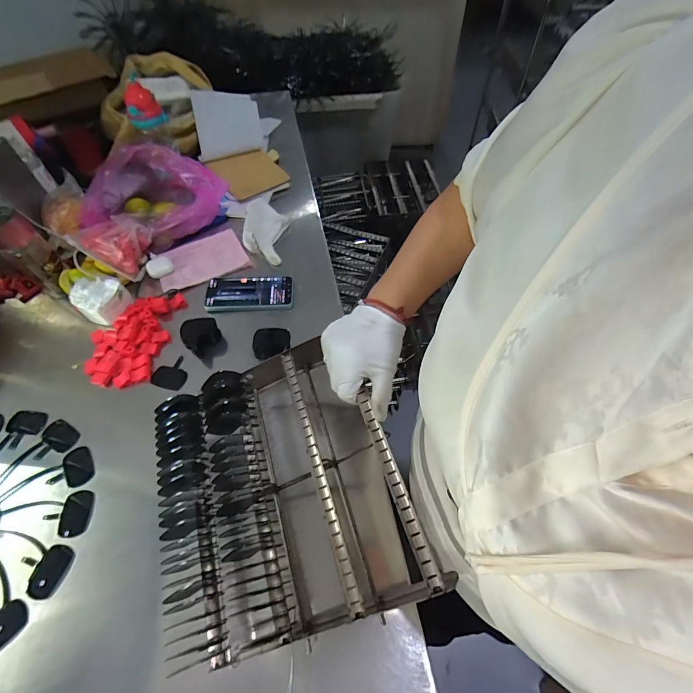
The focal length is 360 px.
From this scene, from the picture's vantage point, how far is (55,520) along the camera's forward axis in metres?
0.488

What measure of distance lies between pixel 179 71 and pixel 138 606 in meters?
1.086

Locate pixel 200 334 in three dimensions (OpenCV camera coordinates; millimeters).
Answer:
(-241, -20, 598)

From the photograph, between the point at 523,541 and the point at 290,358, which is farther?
the point at 290,358

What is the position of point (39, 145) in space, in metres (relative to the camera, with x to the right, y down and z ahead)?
(-0.641, -0.420, 0.758)

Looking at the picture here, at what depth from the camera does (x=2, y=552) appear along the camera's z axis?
1.546 feet

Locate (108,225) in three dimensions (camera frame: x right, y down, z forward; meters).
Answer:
(-0.465, -0.236, 0.710)

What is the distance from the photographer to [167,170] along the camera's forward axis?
74.2 centimetres

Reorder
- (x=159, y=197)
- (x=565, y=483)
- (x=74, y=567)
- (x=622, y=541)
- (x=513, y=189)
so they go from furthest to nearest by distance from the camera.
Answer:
(x=159, y=197) > (x=74, y=567) > (x=513, y=189) > (x=565, y=483) > (x=622, y=541)

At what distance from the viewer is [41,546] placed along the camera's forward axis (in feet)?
1.545

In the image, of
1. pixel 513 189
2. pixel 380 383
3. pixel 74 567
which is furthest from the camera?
pixel 74 567

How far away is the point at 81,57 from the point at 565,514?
46.27 inches

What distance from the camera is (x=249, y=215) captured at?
2.587 ft

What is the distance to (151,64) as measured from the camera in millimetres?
895

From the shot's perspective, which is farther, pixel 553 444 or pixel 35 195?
pixel 35 195

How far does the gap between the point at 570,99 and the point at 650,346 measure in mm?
141

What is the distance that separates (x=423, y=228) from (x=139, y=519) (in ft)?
1.724

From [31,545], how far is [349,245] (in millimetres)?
814

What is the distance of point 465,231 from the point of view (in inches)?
15.90

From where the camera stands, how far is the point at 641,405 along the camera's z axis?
177 mm

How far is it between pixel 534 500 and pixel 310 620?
1.003ft

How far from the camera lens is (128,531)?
481 mm

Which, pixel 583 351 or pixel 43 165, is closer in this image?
pixel 583 351
